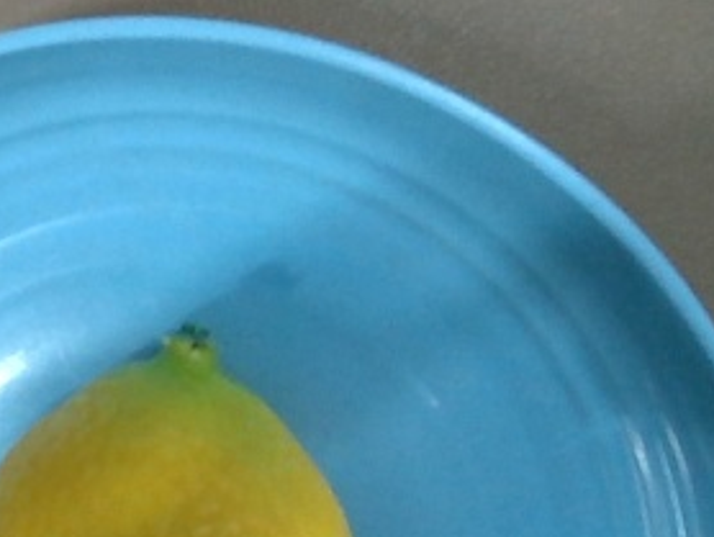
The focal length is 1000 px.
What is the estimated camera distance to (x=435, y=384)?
0.162 metres

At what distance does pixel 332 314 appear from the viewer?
0.160 meters

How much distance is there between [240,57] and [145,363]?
48 millimetres

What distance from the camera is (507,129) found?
14.1 cm

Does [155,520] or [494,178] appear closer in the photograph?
[155,520]

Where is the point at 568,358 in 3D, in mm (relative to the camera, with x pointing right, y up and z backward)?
(32, -14, -158)

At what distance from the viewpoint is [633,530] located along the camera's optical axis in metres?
0.164

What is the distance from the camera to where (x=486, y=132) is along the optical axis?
5.58 inches

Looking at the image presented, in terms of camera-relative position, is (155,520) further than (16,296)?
No

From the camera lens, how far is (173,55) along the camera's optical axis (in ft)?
0.449

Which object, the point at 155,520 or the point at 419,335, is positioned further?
the point at 419,335

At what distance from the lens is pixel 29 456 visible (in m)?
0.138

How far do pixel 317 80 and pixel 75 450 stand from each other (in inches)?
2.43

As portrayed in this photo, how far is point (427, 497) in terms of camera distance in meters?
0.167

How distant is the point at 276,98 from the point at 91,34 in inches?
1.14

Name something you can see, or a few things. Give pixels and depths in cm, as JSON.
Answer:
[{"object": "blue plate", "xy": [502, 319], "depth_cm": 15.8}]

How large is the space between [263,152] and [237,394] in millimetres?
36

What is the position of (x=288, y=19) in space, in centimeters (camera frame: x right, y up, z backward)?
(-1.1, 4.1, -16.3)
